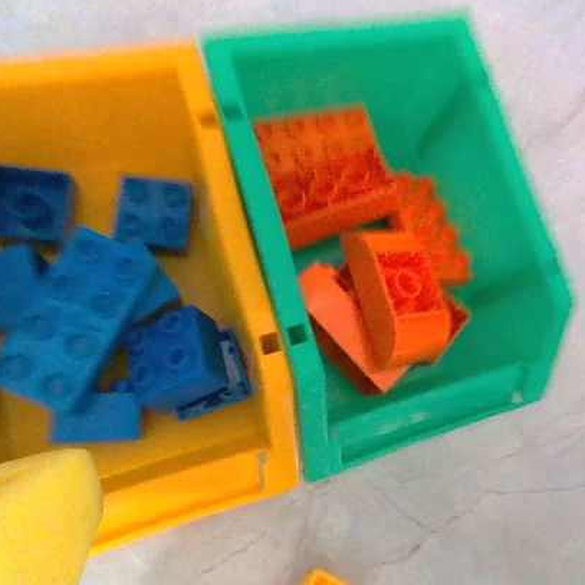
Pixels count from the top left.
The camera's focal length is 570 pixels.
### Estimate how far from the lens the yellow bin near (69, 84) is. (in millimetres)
205 mm

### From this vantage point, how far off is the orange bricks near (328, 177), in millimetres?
271 mm

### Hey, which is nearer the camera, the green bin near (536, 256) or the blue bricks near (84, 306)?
the blue bricks

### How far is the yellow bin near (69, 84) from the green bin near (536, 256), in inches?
7.6 in

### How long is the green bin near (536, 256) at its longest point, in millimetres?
182 mm

